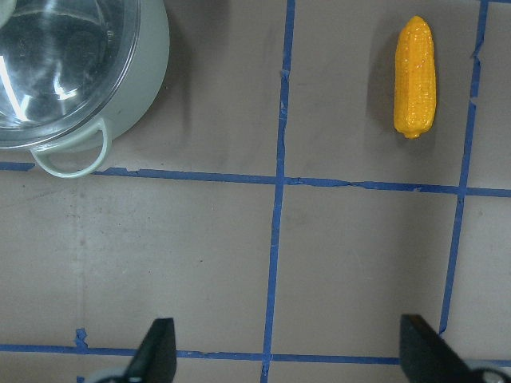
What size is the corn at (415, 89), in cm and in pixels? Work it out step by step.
Real size ≈ 13.8 cm
Opposite edges: (415, 16), (415, 138)
Size in the image = 138 - 16 = 122 px
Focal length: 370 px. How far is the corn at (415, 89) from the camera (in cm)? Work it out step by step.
Distance from the camera = focal length × real size / size in the image = 370 × 13.8 / 122 = 41.9 cm
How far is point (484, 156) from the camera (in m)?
0.466
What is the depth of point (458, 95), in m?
0.455
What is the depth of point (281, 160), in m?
0.456
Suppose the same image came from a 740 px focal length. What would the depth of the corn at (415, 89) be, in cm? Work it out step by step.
Distance from the camera = focal length × real size / size in the image = 740 × 13.8 / 122 = 83.7 cm
